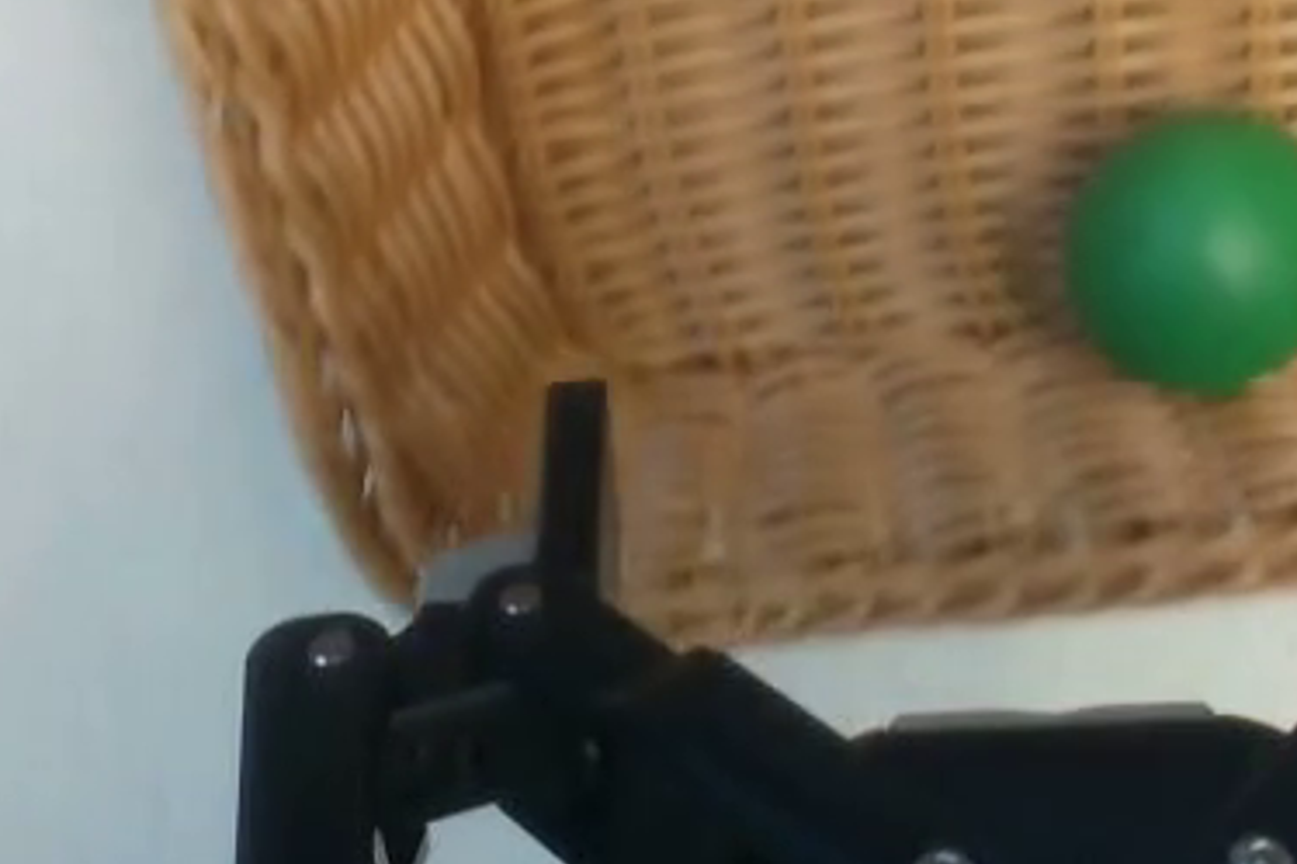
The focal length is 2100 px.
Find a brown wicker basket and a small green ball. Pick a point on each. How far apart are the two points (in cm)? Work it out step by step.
Brown wicker basket: at (334, 140), depth ≈ 32.3 cm
Small green ball: at (1201, 251), depth ≈ 33.4 cm
Gap in the image plane ≈ 13.5 cm
Depth gap = 33.4 − 32.3 = 1.1 cm
Total distance = √(gap in the image plane² + depth gap²) = √(13.5² + 1.1²) = 13.5 cm
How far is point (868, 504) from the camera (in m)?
0.354
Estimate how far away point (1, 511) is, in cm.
42.2
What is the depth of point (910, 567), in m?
0.342
